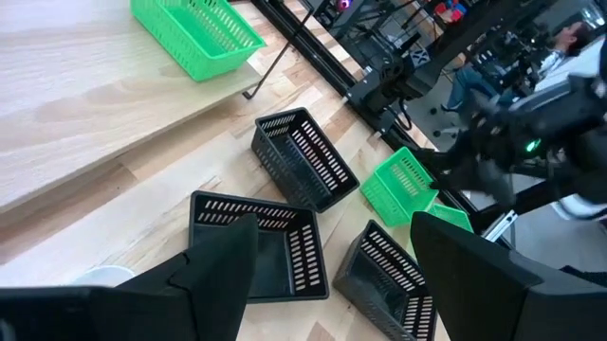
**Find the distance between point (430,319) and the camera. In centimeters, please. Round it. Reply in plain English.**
From where the picture was taken, point (430,319) is about 43 centimeters away.

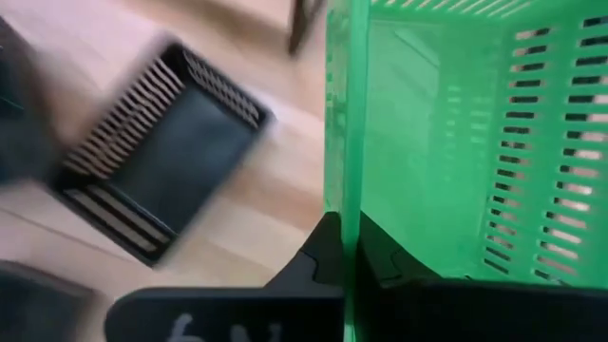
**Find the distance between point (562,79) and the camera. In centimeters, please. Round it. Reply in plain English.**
From where the picture was taken, point (562,79) is about 16 centimeters away.

